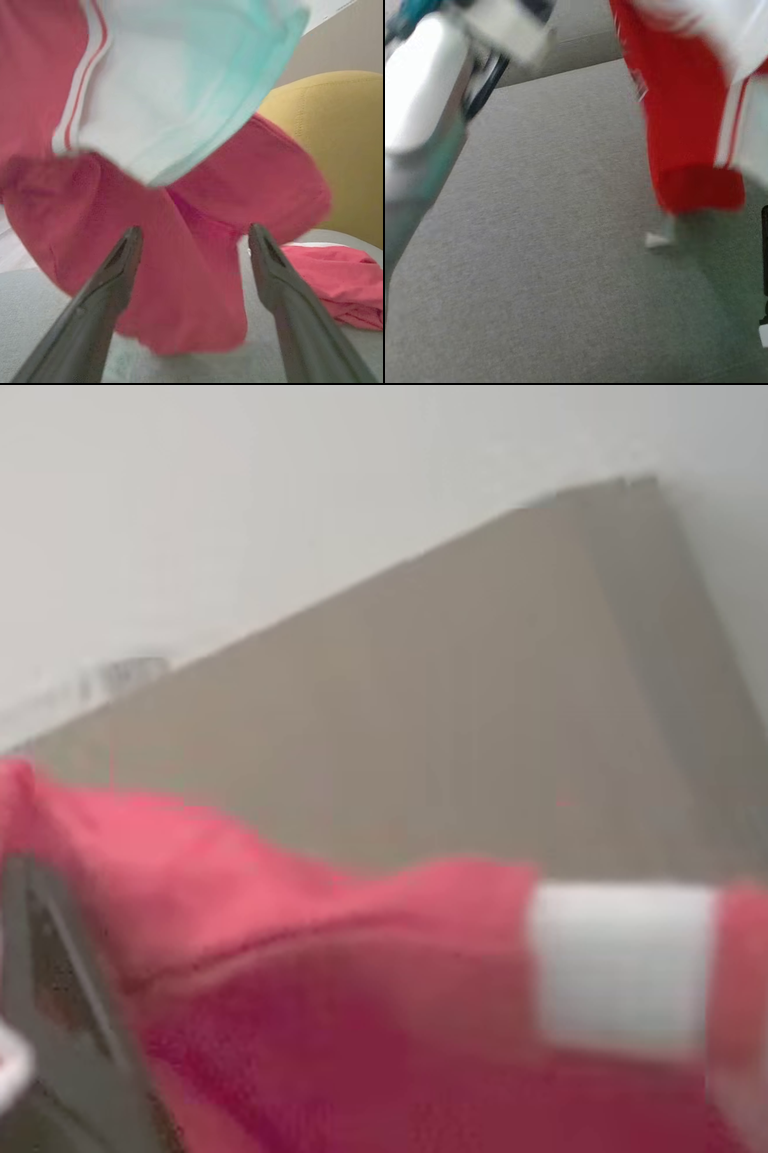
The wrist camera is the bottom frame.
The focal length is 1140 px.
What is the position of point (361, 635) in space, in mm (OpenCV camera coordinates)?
(-18, -99, 894)

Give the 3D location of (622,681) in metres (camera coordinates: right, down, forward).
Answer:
(0.145, -0.056, 0.839)

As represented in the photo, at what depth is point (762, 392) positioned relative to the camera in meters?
1.02

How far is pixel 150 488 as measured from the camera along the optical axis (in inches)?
48.42

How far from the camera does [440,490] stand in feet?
3.67

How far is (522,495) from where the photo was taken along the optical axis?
1.09 meters

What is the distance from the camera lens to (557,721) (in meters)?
0.85

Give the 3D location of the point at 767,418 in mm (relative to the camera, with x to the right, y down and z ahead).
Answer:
(276, -267, 1018)

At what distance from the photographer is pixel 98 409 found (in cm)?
123.8

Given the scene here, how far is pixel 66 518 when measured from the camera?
1281 millimetres

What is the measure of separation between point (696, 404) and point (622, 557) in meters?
0.20

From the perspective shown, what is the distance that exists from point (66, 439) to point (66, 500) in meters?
0.07

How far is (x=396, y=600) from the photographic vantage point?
34.72 inches

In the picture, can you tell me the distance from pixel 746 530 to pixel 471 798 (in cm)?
33.2

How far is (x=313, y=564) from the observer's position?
3.867 ft

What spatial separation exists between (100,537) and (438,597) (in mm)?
536
